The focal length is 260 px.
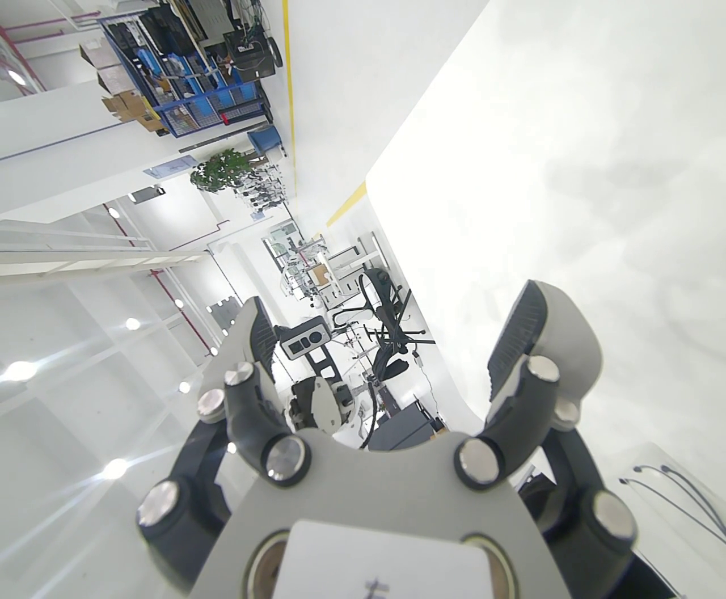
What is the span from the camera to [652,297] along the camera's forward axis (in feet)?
0.523

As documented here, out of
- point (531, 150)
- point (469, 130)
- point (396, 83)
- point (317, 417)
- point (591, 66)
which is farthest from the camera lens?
point (396, 83)

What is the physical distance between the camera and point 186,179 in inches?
216.57

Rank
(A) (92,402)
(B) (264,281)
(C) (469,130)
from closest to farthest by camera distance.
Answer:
(C) (469,130) → (A) (92,402) → (B) (264,281)

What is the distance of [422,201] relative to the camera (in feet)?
1.144

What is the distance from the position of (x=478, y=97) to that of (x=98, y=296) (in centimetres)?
654.5

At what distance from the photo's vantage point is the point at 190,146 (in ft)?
13.897

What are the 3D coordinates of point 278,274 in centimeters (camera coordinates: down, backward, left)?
(-14.1, -664.7, 279.7)

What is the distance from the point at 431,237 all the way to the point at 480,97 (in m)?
0.196

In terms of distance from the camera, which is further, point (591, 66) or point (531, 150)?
point (531, 150)

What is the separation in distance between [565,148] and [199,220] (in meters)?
7.461

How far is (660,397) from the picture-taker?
0.184 meters

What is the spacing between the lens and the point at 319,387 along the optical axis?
279mm

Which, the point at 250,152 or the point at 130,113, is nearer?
the point at 130,113

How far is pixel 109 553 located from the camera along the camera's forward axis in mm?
2907

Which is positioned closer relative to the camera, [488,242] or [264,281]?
[488,242]

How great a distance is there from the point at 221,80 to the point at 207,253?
4006 mm

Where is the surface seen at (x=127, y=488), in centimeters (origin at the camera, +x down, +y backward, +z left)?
(281.7, -339.8, 348.2)

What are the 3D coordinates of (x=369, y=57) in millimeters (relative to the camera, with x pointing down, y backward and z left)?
(-1238, -1402, 86)

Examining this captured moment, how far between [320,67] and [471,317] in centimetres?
243.9

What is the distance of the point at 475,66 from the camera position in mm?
189

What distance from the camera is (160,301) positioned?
5762mm

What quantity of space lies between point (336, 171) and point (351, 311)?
64.77 inches
